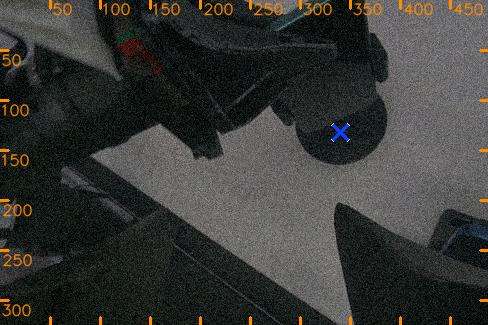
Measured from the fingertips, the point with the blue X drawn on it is 28.2 cm away.
